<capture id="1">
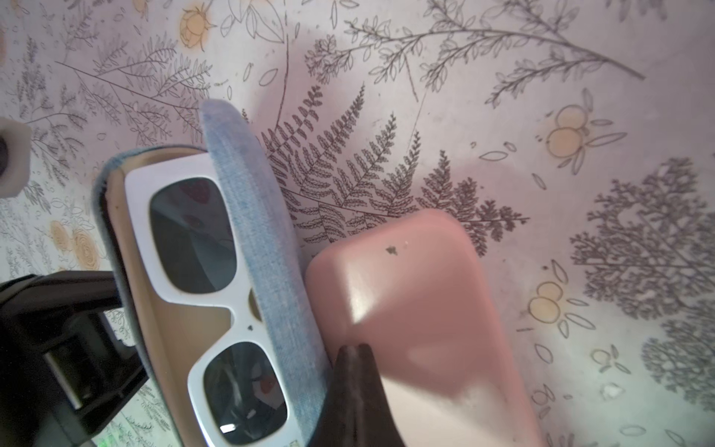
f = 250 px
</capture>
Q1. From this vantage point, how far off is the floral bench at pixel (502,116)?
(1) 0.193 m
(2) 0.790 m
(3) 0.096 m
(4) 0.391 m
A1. 3

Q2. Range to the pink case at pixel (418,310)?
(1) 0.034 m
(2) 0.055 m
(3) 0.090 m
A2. 3

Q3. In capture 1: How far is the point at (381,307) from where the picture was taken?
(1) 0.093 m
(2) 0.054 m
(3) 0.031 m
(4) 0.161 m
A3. 1

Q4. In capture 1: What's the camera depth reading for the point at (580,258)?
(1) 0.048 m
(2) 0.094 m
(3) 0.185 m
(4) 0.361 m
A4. 2

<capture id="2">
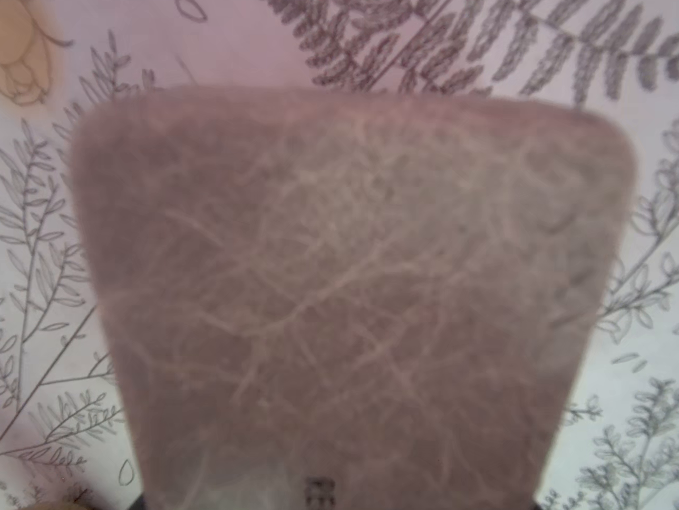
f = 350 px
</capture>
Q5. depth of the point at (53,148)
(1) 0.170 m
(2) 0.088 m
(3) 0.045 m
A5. 2

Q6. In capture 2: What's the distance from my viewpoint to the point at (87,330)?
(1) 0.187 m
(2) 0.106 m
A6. 2

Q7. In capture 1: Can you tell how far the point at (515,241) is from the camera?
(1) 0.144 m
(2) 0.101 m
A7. 2

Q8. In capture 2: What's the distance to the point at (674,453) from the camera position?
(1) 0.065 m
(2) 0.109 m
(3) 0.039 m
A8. 2

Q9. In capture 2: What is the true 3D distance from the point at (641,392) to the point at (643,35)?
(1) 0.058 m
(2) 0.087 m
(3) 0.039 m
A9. 2

